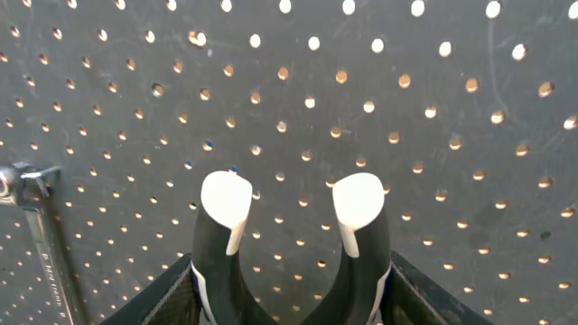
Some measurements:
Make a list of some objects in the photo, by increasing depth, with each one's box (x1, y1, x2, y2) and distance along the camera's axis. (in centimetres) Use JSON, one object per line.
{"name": "black pegboard", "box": [0, 0, 578, 324], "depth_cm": 12.1}
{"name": "metal wrench", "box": [0, 162, 88, 325], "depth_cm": 18.0}

